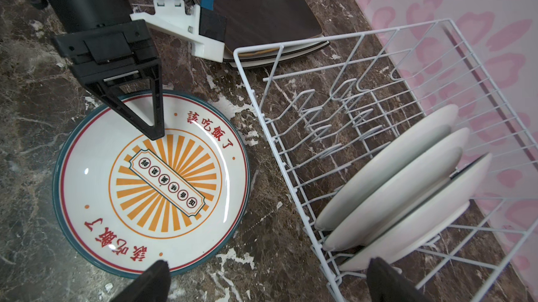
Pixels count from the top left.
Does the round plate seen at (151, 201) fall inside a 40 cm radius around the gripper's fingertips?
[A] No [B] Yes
B
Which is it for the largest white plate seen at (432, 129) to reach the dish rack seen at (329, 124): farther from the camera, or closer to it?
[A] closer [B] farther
B
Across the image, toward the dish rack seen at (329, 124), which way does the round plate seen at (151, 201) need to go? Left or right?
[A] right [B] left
A
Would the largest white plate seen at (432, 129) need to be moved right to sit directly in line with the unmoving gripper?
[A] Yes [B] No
B
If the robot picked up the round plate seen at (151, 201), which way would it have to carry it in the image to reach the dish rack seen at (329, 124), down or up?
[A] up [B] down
A
